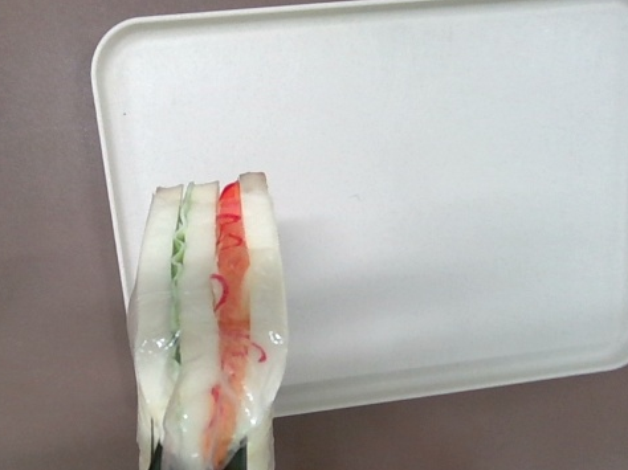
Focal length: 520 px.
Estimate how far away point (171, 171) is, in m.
0.332
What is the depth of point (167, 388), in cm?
14.7
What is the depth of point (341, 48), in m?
0.327
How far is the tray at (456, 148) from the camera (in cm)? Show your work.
True size ≈ 26.8 cm
Opposite edges: (374, 0), (405, 398)
Size in the image = sqrt((405 - 374)^2 + (398 - 0)^2) = 399 px
Depth = focal length * true size / size in the image = 520 * 26.8 / 399 = 34.9 cm
